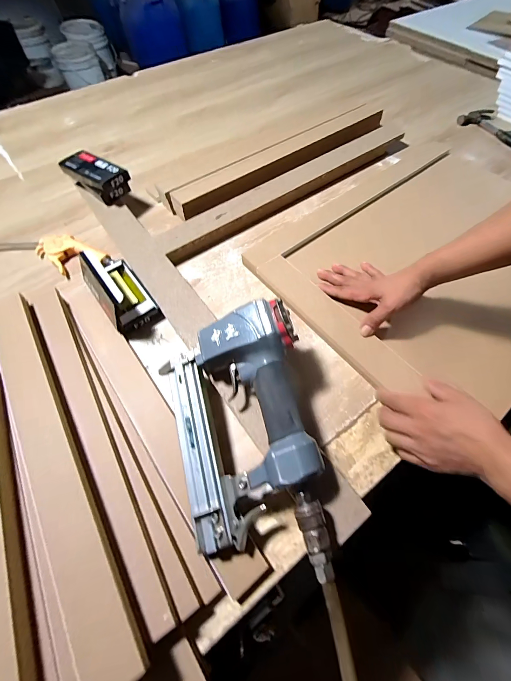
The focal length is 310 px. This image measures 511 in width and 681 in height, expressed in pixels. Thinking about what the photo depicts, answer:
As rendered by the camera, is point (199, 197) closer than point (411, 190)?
Yes

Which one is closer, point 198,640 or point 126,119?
point 198,640

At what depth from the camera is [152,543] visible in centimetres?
35.1

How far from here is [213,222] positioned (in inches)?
21.79

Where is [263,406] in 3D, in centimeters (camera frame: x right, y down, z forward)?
(1.0, 6.9, 34.1)

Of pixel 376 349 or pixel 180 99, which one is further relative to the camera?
pixel 180 99

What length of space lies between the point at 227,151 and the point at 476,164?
54.6cm

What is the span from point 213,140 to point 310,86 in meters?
0.391

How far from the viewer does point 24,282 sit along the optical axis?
0.545m

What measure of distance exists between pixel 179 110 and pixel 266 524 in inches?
37.98

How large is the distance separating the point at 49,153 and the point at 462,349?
0.951m

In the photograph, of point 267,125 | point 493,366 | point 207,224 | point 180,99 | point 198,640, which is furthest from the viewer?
point 180,99

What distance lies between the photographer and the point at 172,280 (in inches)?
19.22

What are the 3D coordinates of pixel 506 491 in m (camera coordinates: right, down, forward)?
(0.227, 0.135, 0.276)

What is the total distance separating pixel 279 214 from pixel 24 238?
478 millimetres

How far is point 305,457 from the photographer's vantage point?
0.301m

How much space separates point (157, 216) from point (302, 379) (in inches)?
16.60

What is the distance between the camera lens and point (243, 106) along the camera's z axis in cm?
83.6

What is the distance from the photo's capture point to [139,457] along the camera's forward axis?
41.4 centimetres

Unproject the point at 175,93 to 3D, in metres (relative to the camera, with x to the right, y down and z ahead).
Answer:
(-0.227, -0.710, 0.878)

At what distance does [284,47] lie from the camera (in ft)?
3.279

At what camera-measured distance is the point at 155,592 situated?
31.3cm

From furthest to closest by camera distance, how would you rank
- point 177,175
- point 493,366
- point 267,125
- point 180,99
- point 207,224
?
point 180,99 → point 267,125 → point 177,175 → point 207,224 → point 493,366
